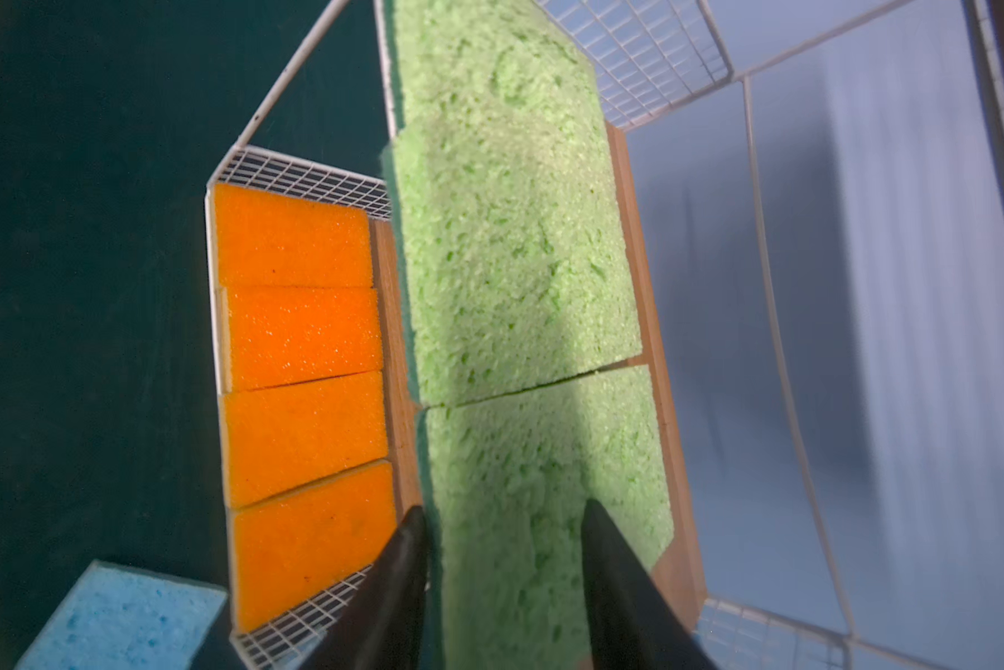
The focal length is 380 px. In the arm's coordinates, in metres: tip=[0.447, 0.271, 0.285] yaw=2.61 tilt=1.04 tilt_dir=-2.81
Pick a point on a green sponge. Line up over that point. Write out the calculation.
Green sponge: pixel (529, 452)
Where the gripper would land: (491, 523)
Gap right in the picture ≈ 0.013 m
Gap up in the picture ≈ 0.015 m
Picture right, in the arm's axes = (cos(yaw), sin(yaw)) = (cos(2.61), sin(2.61)) = (-0.862, 0.507)
Picture up, in the arm's axes = (-sin(yaw), cos(yaw)) = (-0.507, -0.862)
Move = gap right * picture right + gap up * picture up = 0.013 * (-0.862, 0.507) + 0.015 * (-0.507, -0.862) = (-0.019, -0.006) m
Target = tip + move = (0.447, 0.271) + (-0.019, -0.006) = (0.428, 0.265) m
Length of the move = sqrt((-0.019)^2 + (-0.006)^2) = 0.01992 m
Lined up to begin with (within 0.02 m)? 0.01992 < 0.02, so yes
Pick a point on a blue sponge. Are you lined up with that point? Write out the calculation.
Blue sponge: pixel (131, 617)
Where the gripper would land: (491, 523)
Gap right in the picture ≈ -0.029 m
Gap up in the picture ≈ -0.082 m
Picture right, in the arm's axes = (cos(yaw), sin(yaw)) = (cos(2.61), sin(2.61)) = (-0.862, 0.507)
Picture up, in the arm's axes = (-sin(yaw), cos(yaw)) = (-0.507, -0.862)
Move = gap right * picture right + gap up * picture up = -0.029 * (-0.862, 0.507) + (-0.082) * (-0.507, -0.862) = (0.067, 0.056) m
Target = tip + move = (0.447, 0.271) + (0.067, 0.056) = (0.514, 0.327) m
Length of the move = sqrt(0.067^2 + 0.056^2) = 0.087 m
Lined up (within 0.02 m)? 0.087 >= 0.02, so no
